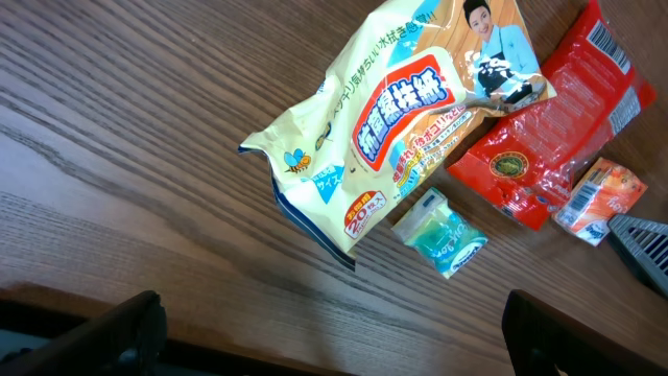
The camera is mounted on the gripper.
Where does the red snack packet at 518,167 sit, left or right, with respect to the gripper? Right.
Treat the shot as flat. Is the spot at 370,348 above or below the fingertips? Below.
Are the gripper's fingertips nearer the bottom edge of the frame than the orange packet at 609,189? Yes.
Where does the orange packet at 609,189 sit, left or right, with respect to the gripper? Right.
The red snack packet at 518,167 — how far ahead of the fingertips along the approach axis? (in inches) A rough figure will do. About 7 in.
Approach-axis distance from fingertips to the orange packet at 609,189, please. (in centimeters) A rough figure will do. About 21 cm.
